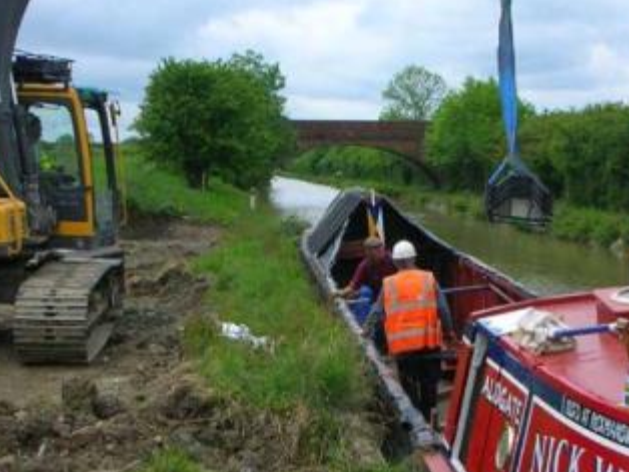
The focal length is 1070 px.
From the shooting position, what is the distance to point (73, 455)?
617 centimetres

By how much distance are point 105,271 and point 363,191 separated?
24.3ft

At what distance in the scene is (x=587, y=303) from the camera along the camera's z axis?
608cm

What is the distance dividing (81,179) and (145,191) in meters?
16.6

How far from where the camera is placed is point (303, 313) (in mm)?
10221

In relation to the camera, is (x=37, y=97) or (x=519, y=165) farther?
(x=37, y=97)

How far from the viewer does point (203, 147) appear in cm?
3263

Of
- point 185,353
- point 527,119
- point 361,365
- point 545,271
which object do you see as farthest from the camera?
point 527,119

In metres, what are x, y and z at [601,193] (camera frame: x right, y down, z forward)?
(9.91, -1.49, 36.79)

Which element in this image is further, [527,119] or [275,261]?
[527,119]

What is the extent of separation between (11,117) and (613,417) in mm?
7399

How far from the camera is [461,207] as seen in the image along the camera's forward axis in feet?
157

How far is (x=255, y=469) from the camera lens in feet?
19.0

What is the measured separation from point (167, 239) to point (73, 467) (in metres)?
17.8

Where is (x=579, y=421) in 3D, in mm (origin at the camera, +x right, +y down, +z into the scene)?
(1022, 713, 4126)

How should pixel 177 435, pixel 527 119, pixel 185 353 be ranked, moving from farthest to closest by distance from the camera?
pixel 527 119, pixel 185 353, pixel 177 435

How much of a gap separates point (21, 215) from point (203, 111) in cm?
2274

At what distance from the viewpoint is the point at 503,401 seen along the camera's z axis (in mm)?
5176

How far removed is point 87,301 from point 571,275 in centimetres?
1746

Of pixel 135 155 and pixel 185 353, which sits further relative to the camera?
pixel 135 155

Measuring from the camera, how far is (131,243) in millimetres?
22136

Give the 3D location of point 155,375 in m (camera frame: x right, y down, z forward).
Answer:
(-1.33, 1.16, 8.99)

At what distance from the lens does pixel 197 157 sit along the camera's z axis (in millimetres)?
33135
